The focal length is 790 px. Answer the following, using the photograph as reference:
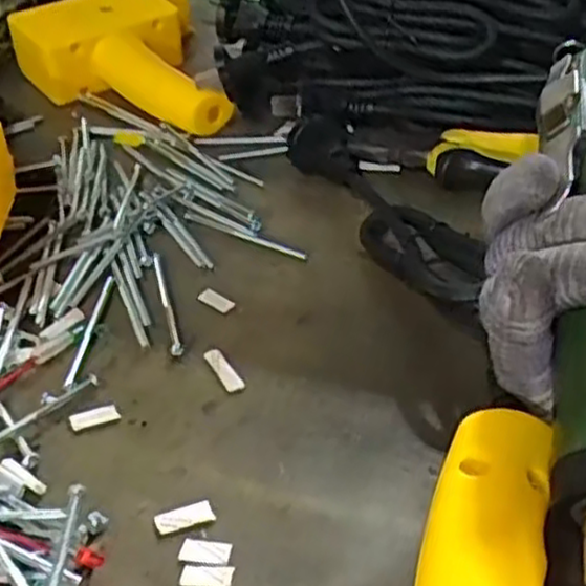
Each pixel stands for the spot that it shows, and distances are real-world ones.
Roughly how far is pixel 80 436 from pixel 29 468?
2.1cm

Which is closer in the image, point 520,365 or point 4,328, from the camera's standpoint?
point 520,365

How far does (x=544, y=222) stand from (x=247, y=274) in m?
0.171

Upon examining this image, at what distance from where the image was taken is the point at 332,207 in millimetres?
419

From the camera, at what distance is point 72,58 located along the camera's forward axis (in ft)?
1.594

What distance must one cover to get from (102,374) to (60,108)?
0.785 ft

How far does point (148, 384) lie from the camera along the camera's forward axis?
33.0 cm

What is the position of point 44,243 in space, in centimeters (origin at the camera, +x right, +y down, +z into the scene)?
(-12.2, -2.4, 39.1)

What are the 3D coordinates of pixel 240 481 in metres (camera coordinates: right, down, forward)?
(-0.019, 0.069, 0.292)

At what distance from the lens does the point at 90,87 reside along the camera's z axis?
1.659 ft

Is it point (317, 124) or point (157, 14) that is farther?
point (157, 14)

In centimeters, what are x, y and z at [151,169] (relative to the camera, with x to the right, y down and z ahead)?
(-7.9, -6.9, 44.3)

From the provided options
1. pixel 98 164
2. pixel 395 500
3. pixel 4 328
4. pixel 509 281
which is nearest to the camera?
pixel 509 281

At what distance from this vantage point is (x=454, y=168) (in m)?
0.425

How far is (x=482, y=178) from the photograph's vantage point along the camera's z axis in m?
0.421

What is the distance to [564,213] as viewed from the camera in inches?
9.37

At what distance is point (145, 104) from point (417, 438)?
28.2cm

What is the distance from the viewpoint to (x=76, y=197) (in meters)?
0.419

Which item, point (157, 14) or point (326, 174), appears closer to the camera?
point (326, 174)

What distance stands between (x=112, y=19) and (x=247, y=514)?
1.172 feet

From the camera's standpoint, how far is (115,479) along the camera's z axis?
29.4 centimetres

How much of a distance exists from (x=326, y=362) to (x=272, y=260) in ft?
0.229

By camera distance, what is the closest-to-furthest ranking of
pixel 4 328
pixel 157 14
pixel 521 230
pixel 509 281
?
pixel 509 281, pixel 521 230, pixel 4 328, pixel 157 14
